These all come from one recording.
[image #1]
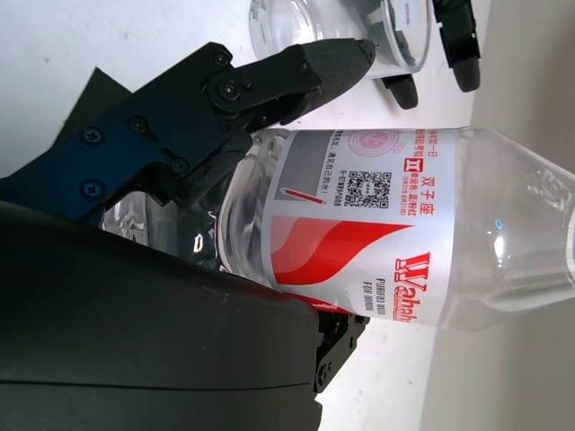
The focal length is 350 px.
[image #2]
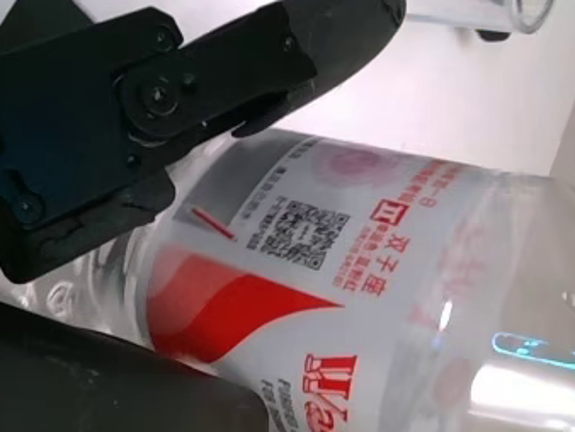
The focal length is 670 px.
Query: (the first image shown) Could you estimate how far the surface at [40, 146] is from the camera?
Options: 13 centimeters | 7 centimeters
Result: 13 centimeters
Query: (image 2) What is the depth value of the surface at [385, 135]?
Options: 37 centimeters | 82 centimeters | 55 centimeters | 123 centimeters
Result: 37 centimeters
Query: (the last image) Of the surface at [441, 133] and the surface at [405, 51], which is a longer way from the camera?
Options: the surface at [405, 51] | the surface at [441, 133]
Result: the surface at [441, 133]
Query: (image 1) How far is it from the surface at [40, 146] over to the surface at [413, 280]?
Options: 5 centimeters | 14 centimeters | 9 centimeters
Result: 14 centimeters
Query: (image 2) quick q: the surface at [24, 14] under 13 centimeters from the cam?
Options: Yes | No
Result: No
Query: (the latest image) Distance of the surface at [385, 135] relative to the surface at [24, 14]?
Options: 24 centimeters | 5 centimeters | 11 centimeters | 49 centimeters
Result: 24 centimeters
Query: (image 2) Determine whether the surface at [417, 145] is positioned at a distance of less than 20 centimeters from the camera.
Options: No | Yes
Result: No
